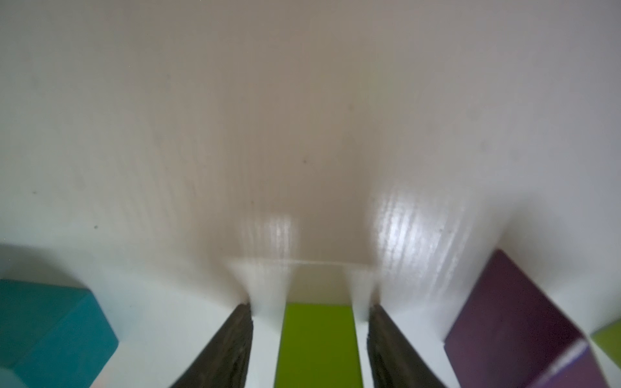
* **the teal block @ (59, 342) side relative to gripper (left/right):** Left
